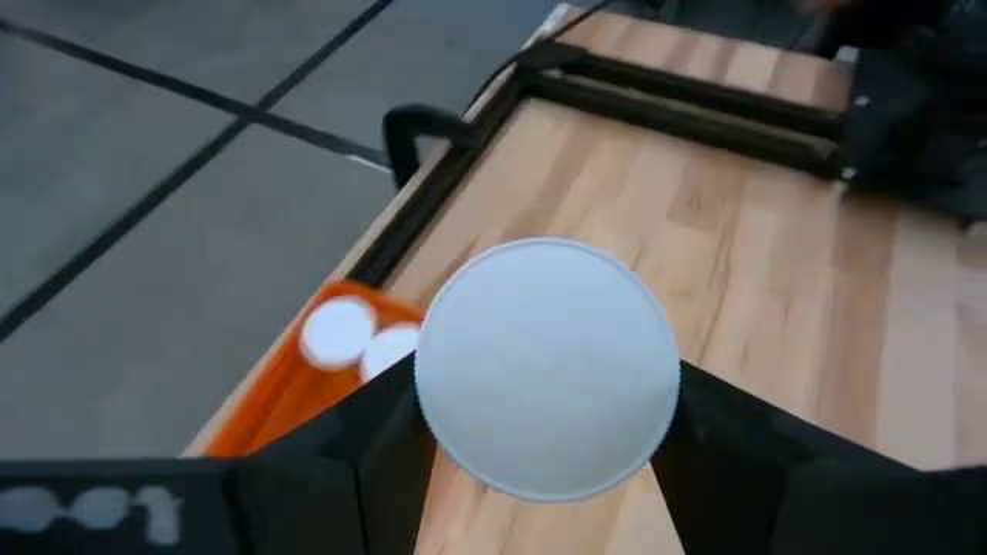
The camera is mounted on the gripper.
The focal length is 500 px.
- grip width for the white cap at pixel (546, 361): 1.7 inches.
